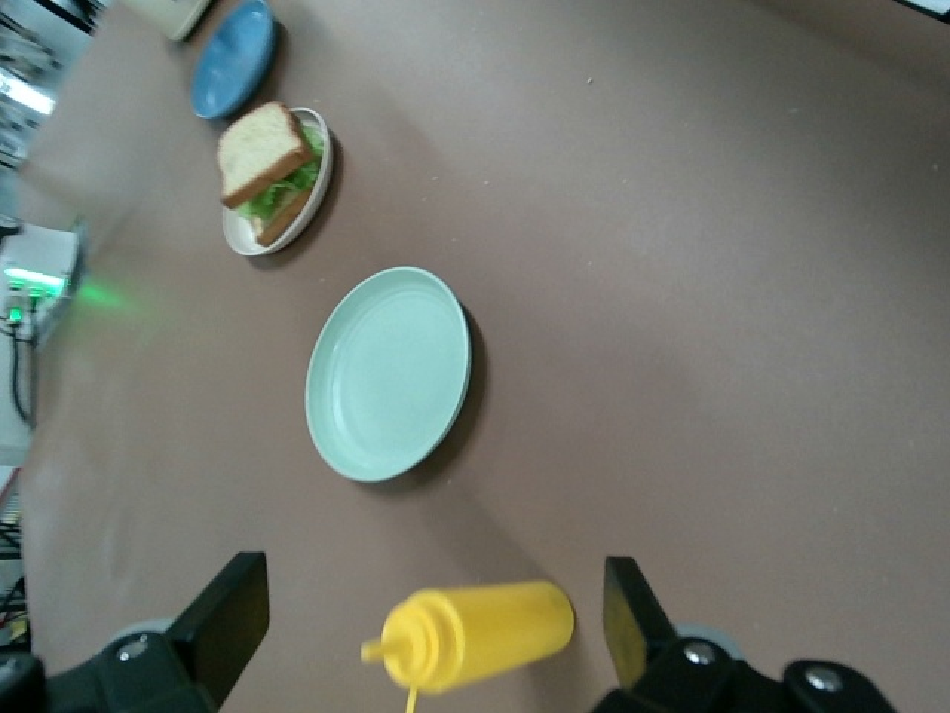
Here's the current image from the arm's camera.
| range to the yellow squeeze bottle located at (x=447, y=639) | 286 mm |
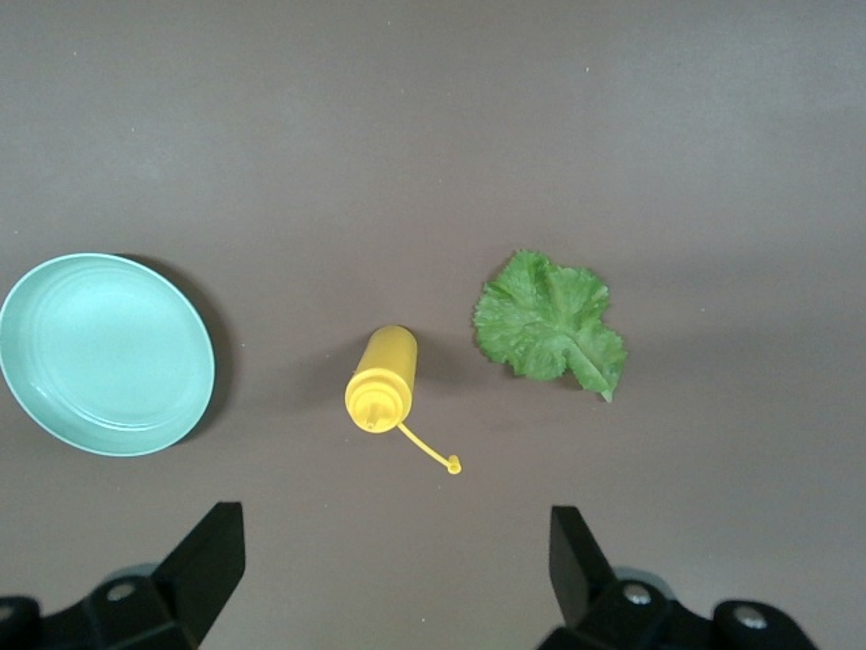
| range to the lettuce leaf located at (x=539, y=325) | 492 mm |
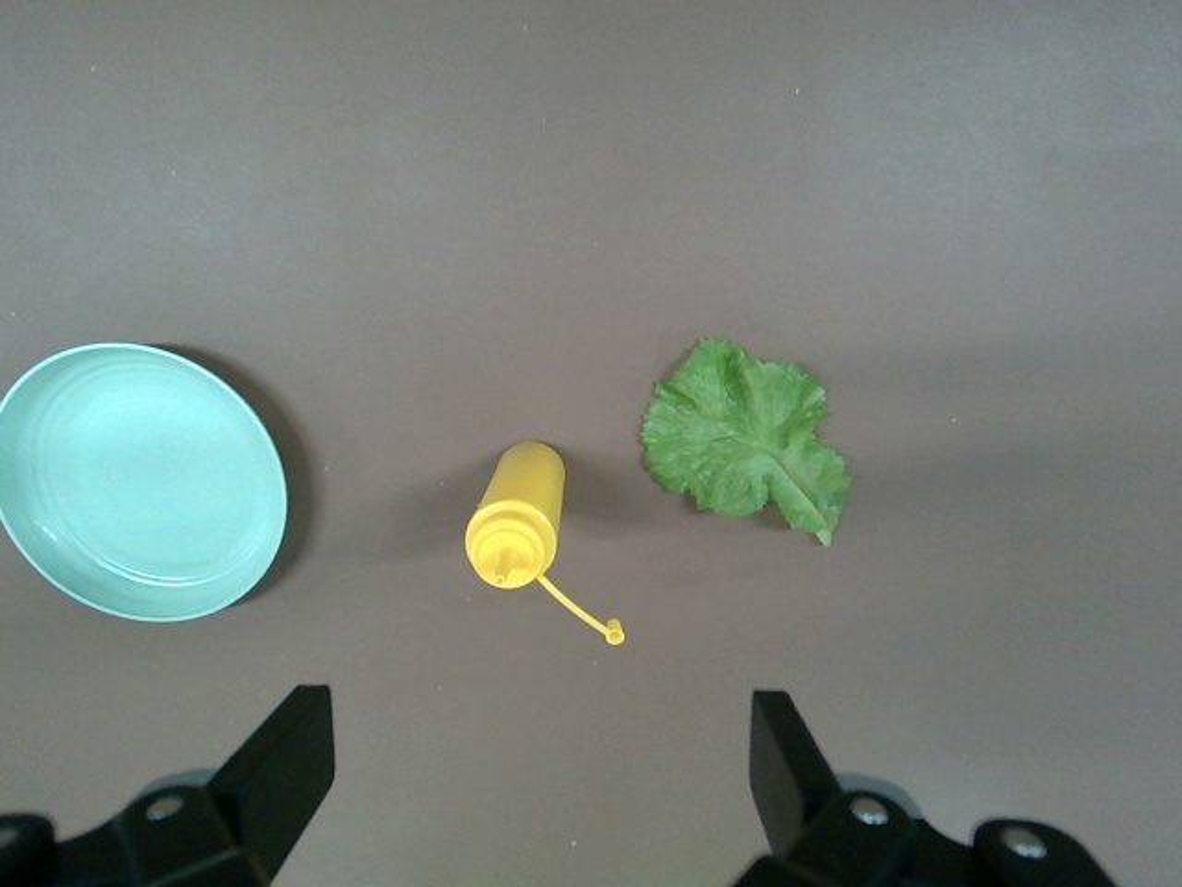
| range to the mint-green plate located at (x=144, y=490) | 497 mm |
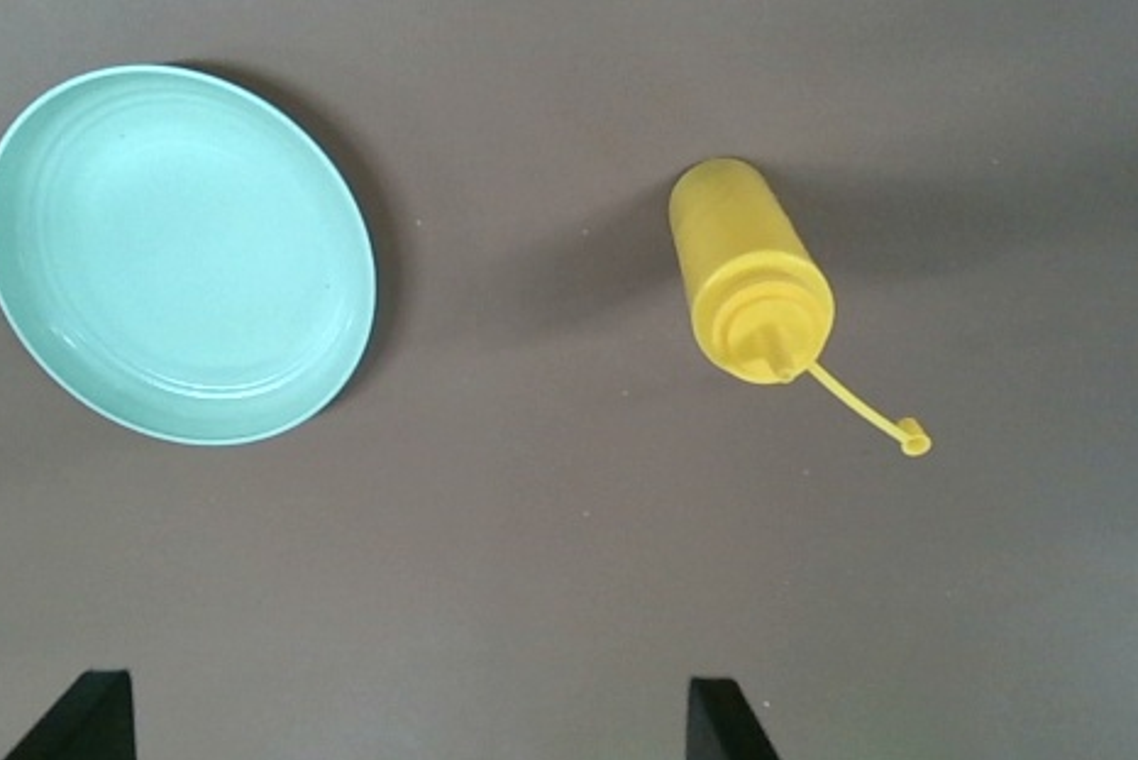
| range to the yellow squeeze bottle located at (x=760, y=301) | 327 mm |
